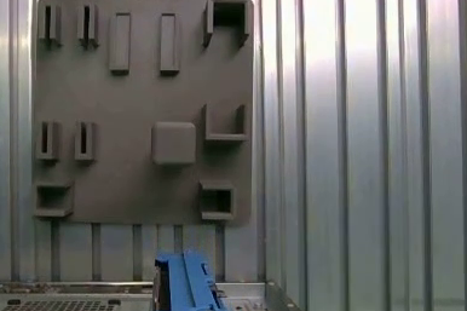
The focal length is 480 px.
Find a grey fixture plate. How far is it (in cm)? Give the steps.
Position in the image: (144, 96)
Edge pixels: (34, 110), (252, 110)
Size in the image = 252 - 34 = 218 px
Real size ≈ 20.3 cm
Distance = focal length × real size / size in the image = 480 × 20.3 / 218 = 44.7 cm
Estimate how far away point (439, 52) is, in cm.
46.0
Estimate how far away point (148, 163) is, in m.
0.452
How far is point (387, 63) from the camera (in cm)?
46.1
